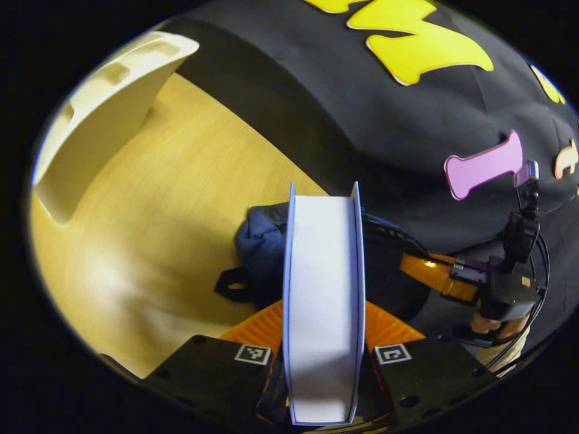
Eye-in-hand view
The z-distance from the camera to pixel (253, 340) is 0.08 metres.
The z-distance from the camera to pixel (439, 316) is 0.42 metres.
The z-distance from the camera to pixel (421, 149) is 0.32 metres.
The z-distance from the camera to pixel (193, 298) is 0.24 metres.
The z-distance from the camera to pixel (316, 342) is 0.08 metres.
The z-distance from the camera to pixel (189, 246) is 0.27 metres.
